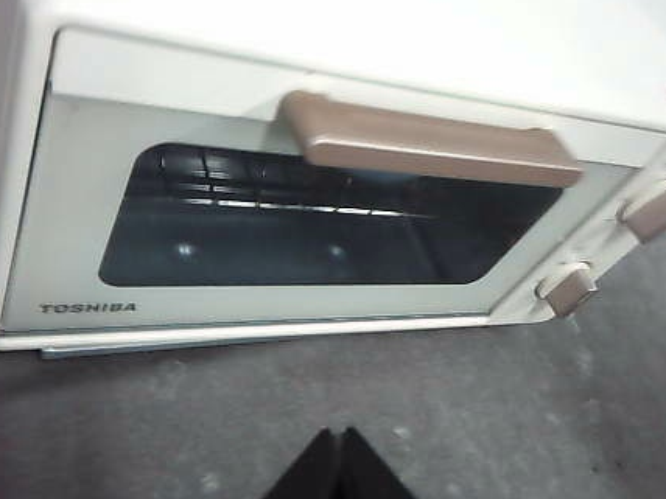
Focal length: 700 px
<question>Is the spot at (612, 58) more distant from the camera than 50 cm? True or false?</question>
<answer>False</answer>
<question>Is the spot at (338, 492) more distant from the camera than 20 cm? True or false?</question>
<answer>False</answer>
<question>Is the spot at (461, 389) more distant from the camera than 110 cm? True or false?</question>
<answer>False</answer>
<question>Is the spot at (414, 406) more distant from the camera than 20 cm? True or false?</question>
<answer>True</answer>
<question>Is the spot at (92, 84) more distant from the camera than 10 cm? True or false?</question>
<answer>True</answer>
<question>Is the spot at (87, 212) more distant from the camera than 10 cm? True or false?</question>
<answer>True</answer>
